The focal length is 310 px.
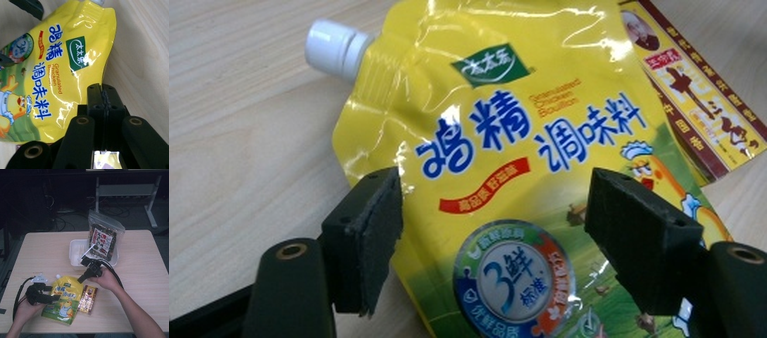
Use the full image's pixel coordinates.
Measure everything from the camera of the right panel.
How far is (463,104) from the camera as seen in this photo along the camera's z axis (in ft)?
0.429

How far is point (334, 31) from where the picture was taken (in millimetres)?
131

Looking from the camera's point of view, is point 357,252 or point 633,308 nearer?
point 357,252

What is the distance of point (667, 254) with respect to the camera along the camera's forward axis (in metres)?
0.067

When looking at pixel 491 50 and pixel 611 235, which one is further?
pixel 491 50

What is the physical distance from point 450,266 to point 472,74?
8.2cm

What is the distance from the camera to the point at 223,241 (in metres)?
0.117

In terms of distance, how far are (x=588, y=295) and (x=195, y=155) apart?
0.167 metres

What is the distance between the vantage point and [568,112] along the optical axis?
0.439 ft

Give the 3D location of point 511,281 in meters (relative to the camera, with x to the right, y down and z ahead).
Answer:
(0.016, 0.041, 0.111)

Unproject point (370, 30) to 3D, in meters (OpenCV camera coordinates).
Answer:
(-0.055, -0.079, 0.173)

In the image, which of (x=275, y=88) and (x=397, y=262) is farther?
(x=275, y=88)

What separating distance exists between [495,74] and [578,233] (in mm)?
76

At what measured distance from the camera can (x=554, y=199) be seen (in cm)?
12.1

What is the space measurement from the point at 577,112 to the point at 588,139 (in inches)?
0.54

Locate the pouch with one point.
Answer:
[522, 162]

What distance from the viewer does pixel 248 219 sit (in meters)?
0.122

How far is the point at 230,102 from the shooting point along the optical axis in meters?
0.140
